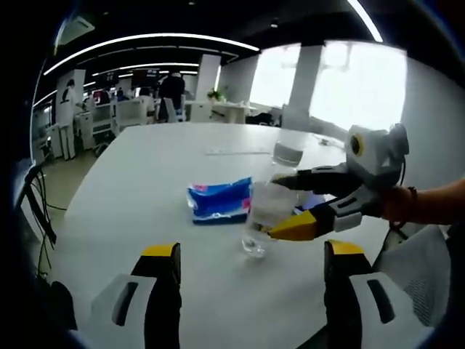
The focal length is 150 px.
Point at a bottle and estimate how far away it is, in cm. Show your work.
Position in the image: (273, 201)
Edge pixels: (252, 195), (294, 206)
Apparent span = sqrt((294 - 252)^2 + (206 - 195)^2) = 43 px
Physical span ≈ 5.2 cm
Depth = focal length * physical span / apparent span = 150 * 5.2 / 43 = 18.1 cm
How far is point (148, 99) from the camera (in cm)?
199.4
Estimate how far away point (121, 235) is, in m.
0.19
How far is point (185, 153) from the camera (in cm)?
52.2
